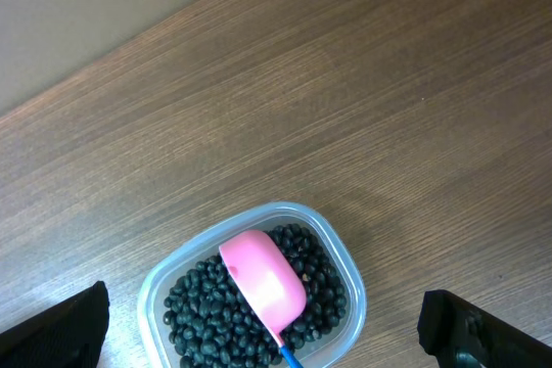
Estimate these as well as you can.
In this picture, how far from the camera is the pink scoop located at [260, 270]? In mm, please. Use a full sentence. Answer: In camera coordinates, the pink scoop located at [260, 270] has a depth of 217 mm.
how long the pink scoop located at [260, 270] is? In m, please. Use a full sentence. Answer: The true length of the pink scoop located at [260, 270], not its pixel size, is 0.070 m.
